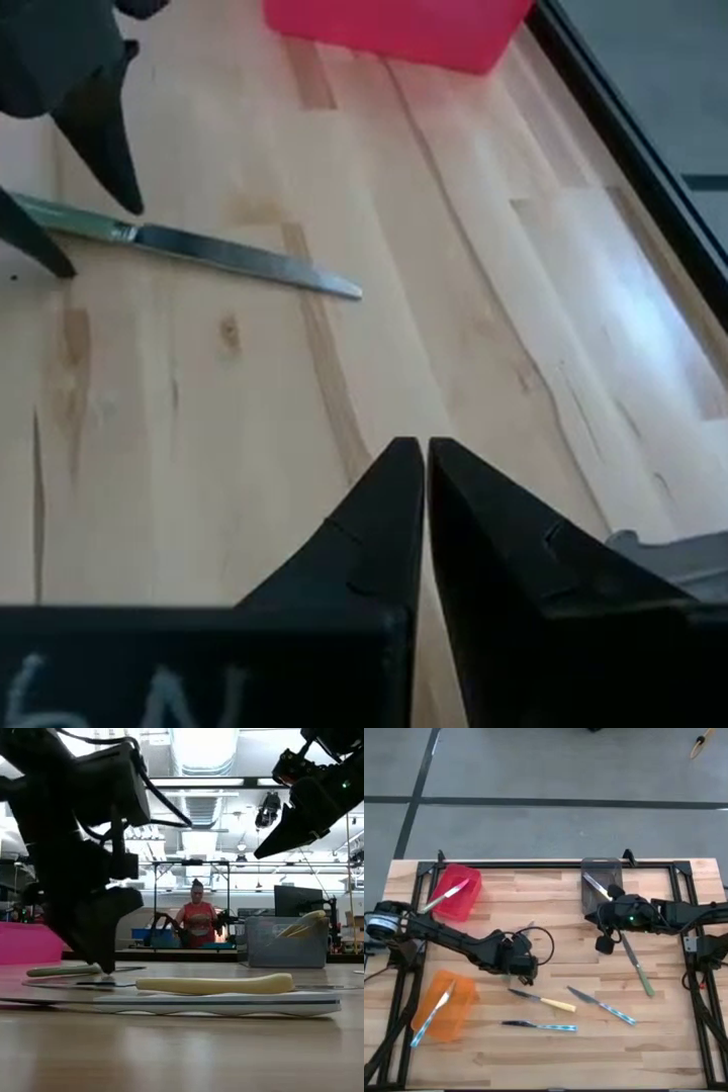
The blade at (237,252) — depth?
333 mm
How far is the surface at (381,181) from me, looking through this camera?
386 mm
In terms of depth, which comes first from the camera: the surface at (564,550) or the surface at (538,134)?
The surface at (564,550)
Estimate the distance that separates the surface at (381,627) and the blade at (237,252).
314 mm
